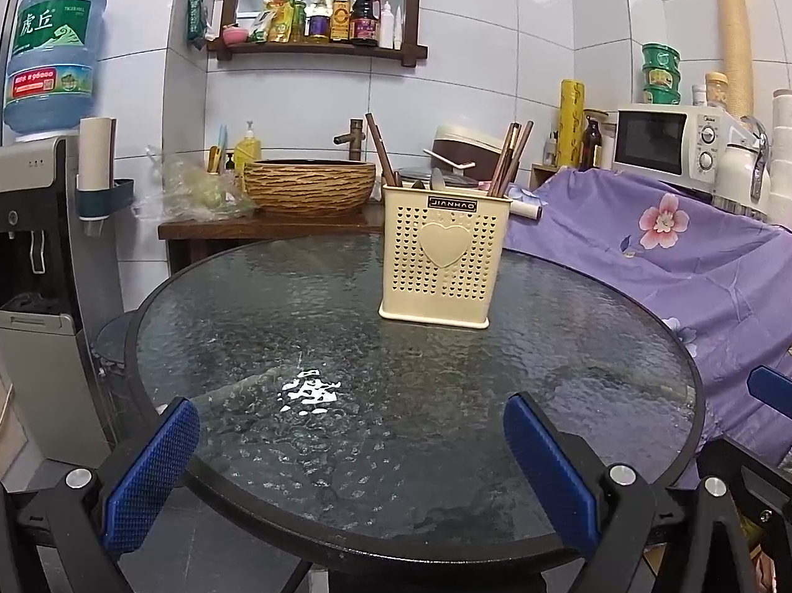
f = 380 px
- What does the holder measure across in cm? A rough figure will do. Just the number.
= 13
- which of the shelf bottles and the holder does the camera see from farther away
= shelf bottles
